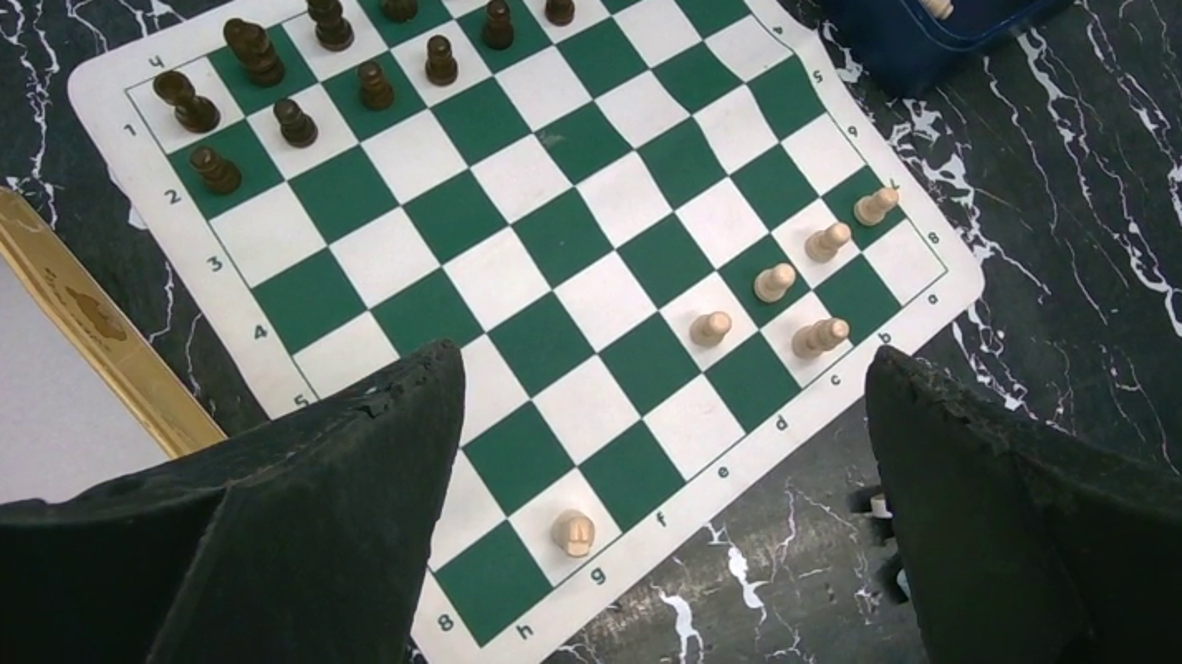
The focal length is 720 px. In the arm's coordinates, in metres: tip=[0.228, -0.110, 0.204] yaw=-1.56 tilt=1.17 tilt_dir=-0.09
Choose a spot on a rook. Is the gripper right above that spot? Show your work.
Rook: pixel (197, 113)
Where the gripper would land: (571, 424)
Gap right in the image ≈ -0.173 m
Gap up in the image ≈ 0.132 m
Image right, in the arm's axes = (cos(yaw), sin(yaw)) = (cos(-1.56), sin(-1.56)) = (0.011, -1.000)
Image up, in the arm's axes = (-sin(yaw), cos(yaw)) = (1.000, 0.011)
Move = gap right × image right + gap up × image up = -0.173 × (0.011, -1.000) + 0.132 × (1.000, 0.011) = (0.130, 0.174) m
Goal = tip + move = (0.228, -0.110) + (0.130, 0.174) = (0.358, 0.064) m
Length of the move = √(0.130² + 0.174²) = 0.217 m
Lined up (within 0.02 m)? 0.217 ≥ 0.02, so no
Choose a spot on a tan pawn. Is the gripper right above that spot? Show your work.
Tan pawn: pixel (820, 336)
Where the gripper would land: (571, 424)
Gap right in the image ≈ 0.113 m
Gap up in the image ≈ 0.041 m
Image right, in the arm's axes = (cos(yaw), sin(yaw)) = (cos(-1.56), sin(-1.56)) = (0.011, -1.000)
Image up, in the arm's axes = (-sin(yaw), cos(yaw)) = (1.000, 0.011)
Move = gap right × image right + gap up × image up = 0.113 × (0.011, -1.000) + 0.041 × (1.000, 0.011) = (0.042, -0.113) m
Goal = tip + move = (0.228, -0.110) + (0.042, -0.113) = (0.270, -0.223) m
Length of the move = √(0.042² + (-0.113)²) = 0.121 m
Lined up (within 0.02 m)? 0.121 ≥ 0.02, so no
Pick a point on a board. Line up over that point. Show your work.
Board: pixel (557, 207)
Where the gripper would land: (571, 424)
Gap right in the image ≈ -0.011 m
Gap up in the image ≈ 0.104 m
Image right, in the arm's axes = (cos(yaw), sin(yaw)) = (cos(-1.56), sin(-1.56)) = (0.011, -1.000)
Image up, in the arm's axes = (-sin(yaw), cos(yaw)) = (1.000, 0.011)
Move = gap right × image right + gap up × image up = -0.011 × (0.011, -1.000) + 0.104 × (1.000, 0.011) = (0.104, 0.012) m
Goal = tip + move = (0.228, -0.110) + (0.104, 0.012) = (0.332, -0.098) m
Length of the move = √(0.104² + 0.012²) = 0.105 m
Already lined up (within 0.02 m)? 0.105 ≥ 0.02, so no
